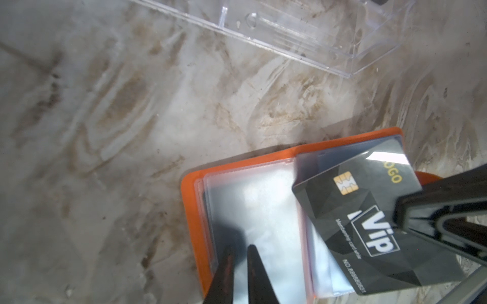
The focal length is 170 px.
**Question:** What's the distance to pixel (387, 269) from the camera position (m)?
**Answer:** About 0.099 m from the camera.

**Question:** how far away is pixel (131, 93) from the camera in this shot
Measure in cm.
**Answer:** Pixel (131, 93) sits about 8.4 cm away.

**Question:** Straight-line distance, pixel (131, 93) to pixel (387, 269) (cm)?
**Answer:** 16.7 cm

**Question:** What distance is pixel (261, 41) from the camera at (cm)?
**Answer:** Approximately 10.3 cm.

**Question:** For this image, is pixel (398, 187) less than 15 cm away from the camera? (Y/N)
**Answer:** Y

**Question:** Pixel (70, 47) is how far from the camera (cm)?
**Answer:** That's 7.6 cm.

